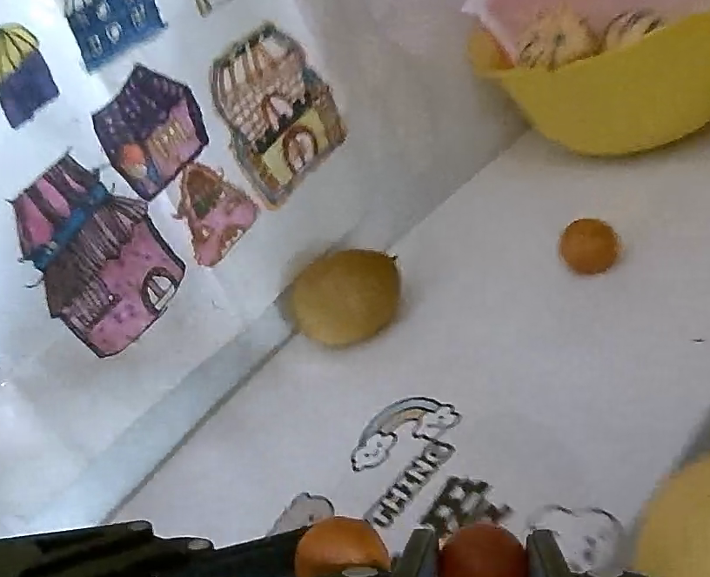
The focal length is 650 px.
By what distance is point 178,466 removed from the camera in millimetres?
382

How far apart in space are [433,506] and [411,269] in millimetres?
195

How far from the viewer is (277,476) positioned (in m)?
0.333

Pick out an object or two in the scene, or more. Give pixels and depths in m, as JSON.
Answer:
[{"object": "small red-orange fruit", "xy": [481, 566], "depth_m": 0.128}]

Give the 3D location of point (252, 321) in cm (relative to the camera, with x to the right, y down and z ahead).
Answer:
(-6.4, 1.9, 40.1)

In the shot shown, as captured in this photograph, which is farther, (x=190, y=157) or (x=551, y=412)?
(x=190, y=157)

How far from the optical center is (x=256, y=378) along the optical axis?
0.415 m

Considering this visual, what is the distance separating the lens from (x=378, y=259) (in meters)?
0.385

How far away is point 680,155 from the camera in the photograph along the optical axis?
0.395 meters

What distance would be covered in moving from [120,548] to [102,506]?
0.669 feet

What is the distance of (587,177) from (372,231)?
153 millimetres

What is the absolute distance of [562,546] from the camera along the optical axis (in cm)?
22.4

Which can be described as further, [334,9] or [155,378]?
[334,9]

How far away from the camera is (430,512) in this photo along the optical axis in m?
0.268

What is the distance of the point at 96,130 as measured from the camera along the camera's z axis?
0.324 m

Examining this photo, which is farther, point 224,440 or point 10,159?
point 224,440

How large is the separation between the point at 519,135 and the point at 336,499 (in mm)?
349

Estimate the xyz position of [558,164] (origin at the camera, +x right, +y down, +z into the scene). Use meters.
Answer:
(0.145, -0.094, 0.455)
